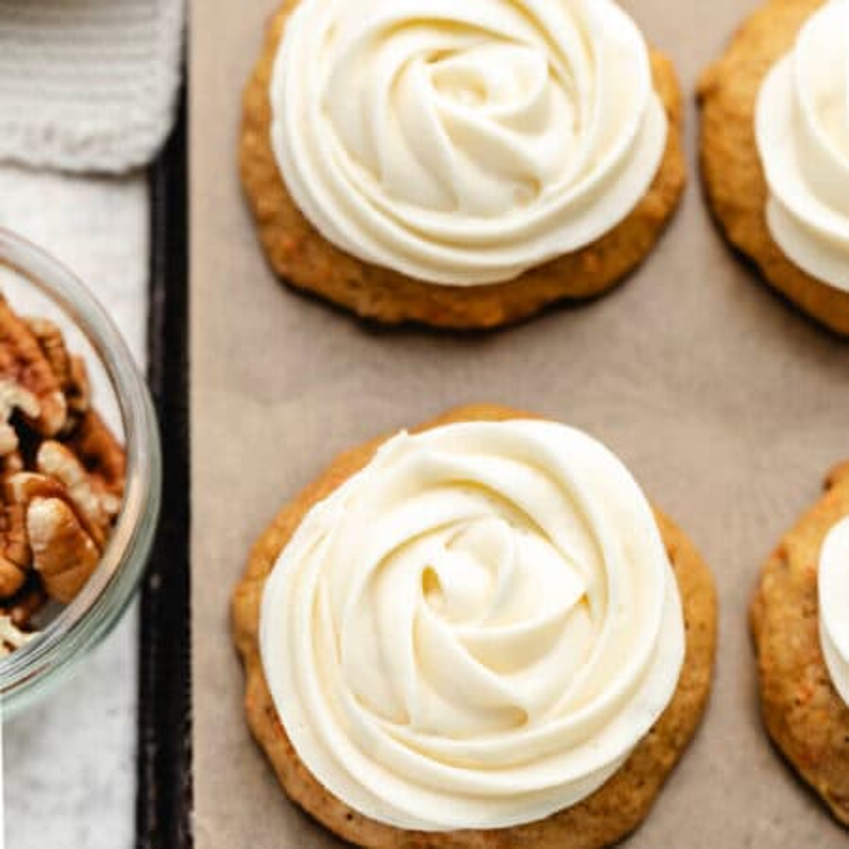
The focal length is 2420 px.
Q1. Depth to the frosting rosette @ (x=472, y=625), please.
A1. 314 millimeters

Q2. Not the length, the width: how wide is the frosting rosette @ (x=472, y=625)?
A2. 56 millimeters

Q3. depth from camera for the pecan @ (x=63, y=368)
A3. 330 millimeters

